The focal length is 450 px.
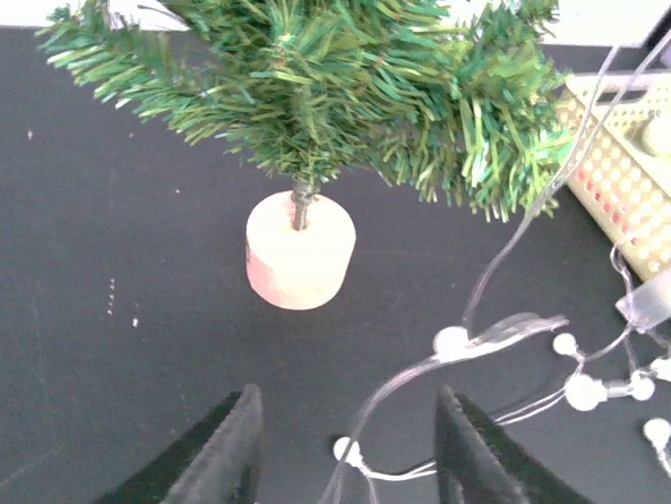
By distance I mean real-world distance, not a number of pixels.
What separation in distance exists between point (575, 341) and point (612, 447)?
0.09 m

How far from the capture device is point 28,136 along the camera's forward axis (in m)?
0.41

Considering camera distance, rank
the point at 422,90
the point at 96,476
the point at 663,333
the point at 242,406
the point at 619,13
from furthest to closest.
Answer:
the point at 619,13 > the point at 663,333 > the point at 96,476 > the point at 422,90 > the point at 242,406

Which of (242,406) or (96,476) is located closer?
(242,406)

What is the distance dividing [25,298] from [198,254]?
0.12 meters

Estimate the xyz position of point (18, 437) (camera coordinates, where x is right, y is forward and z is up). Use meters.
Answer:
(-0.191, 0.268, -0.112)

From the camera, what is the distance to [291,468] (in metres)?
0.28

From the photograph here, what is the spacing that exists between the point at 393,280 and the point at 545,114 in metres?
0.22

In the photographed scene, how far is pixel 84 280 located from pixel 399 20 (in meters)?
0.30

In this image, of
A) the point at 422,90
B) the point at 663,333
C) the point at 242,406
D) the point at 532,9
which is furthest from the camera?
the point at 663,333

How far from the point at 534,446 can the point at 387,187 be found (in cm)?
26.1

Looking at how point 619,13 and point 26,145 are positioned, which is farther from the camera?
point 619,13

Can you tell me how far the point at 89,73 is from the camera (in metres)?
0.24

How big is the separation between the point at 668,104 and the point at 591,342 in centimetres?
37.0

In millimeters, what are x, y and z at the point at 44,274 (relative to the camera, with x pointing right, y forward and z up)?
(-217, 333, -17)

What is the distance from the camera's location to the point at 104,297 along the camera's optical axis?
0.33 metres

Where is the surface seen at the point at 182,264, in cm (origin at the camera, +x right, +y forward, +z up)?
(-12.2, 35.7, -1.0)

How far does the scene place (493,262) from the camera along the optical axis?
408 millimetres

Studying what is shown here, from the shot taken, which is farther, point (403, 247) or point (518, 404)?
point (403, 247)

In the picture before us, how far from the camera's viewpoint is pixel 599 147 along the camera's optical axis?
0.44 m

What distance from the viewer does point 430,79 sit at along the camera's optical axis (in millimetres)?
159

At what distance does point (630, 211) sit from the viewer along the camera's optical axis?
41.9 centimetres

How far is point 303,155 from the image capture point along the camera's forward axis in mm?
255
